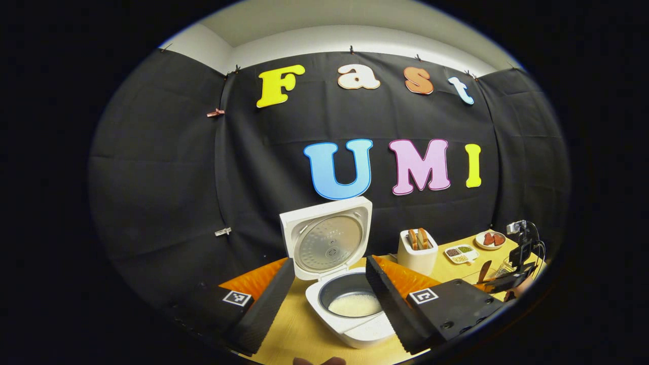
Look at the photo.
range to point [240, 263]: 75.4 cm
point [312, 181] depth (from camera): 76.7 cm
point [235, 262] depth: 72.7 cm
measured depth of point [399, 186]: 74.0 cm
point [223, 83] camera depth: 70.6 cm
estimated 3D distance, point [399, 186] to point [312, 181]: 42.9 cm
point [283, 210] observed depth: 78.1 cm
